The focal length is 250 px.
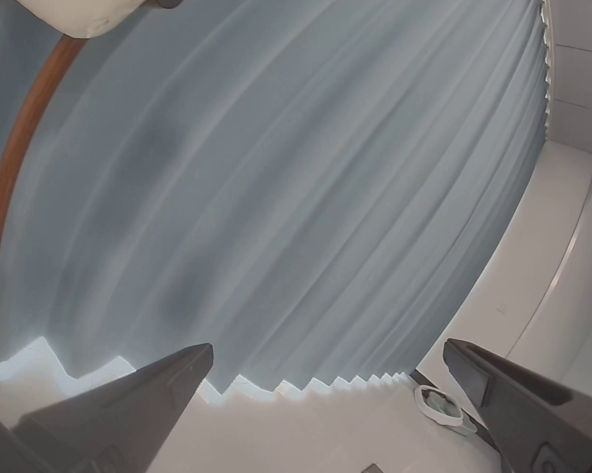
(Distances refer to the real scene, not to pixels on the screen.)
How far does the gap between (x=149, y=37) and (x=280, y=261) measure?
1.804 feet

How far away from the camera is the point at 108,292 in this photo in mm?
386

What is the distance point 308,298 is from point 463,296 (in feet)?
4.803

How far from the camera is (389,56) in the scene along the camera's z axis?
18.42 inches

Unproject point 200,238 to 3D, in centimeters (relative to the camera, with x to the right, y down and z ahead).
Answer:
(-20.3, 0.6, 51.5)

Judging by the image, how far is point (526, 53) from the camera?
761 millimetres

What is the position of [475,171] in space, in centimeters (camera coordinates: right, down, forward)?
(77.8, -28.3, 89.3)

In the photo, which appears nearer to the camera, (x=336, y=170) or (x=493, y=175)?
(x=336, y=170)

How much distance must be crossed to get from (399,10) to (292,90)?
1.276 ft

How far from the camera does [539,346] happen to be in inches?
46.36

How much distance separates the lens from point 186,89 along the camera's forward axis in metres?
0.350

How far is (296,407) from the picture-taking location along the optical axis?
2.750 ft

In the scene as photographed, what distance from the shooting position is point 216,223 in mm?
510

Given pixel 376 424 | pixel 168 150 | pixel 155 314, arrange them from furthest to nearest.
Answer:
pixel 376 424 > pixel 155 314 > pixel 168 150

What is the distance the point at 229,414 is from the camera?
65.0cm

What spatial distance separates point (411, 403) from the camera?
133.7cm

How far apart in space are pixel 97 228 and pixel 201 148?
0.747ft

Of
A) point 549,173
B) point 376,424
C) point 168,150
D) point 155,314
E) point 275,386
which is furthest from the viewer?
point 549,173

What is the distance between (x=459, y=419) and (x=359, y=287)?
4.408ft

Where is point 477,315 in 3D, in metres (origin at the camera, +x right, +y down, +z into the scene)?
(1.386, 0.632, 1.575)

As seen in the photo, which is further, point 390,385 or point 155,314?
point 390,385

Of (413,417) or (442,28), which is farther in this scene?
(413,417)

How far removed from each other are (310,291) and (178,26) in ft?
2.347
